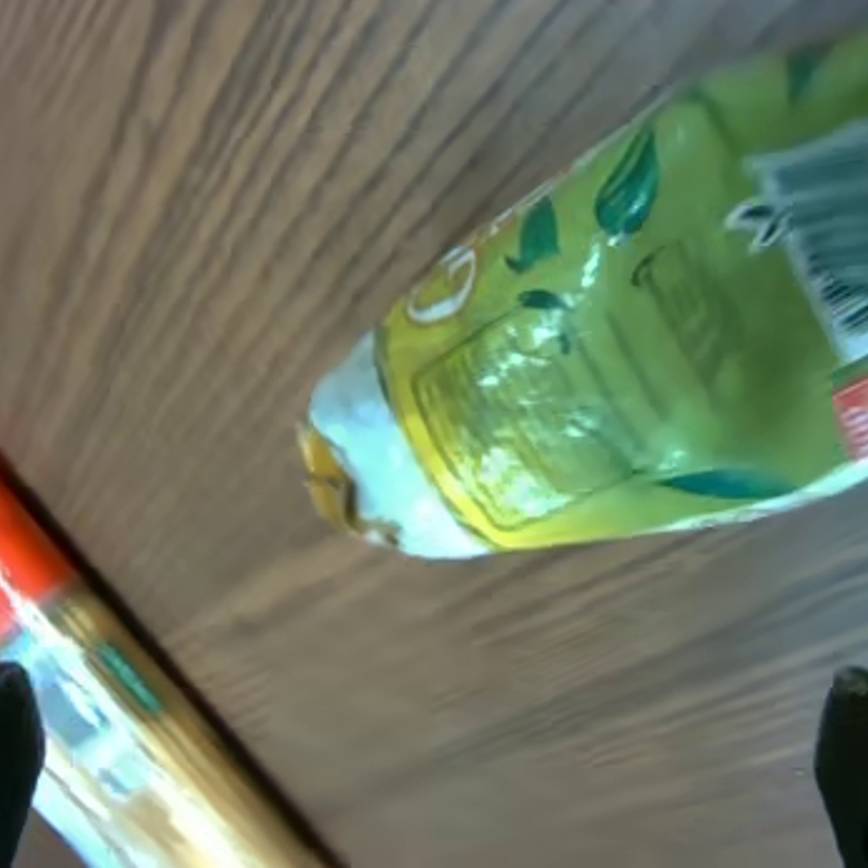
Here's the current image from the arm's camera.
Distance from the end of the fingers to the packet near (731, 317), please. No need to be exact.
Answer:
7 cm
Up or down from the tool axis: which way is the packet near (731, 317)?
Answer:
up
